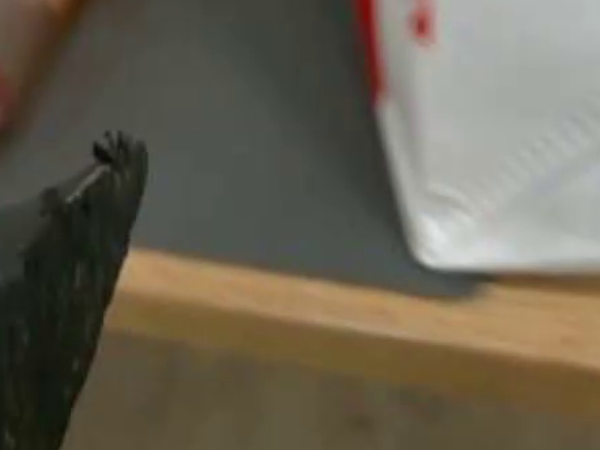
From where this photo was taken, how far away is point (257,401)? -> 1.085 m
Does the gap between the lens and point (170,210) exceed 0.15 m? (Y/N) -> Y
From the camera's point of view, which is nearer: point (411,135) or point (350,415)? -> point (411,135)
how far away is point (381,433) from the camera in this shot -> 1.029 m
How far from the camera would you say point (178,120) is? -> 0.287 m
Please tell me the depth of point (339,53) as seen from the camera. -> 0.291 m
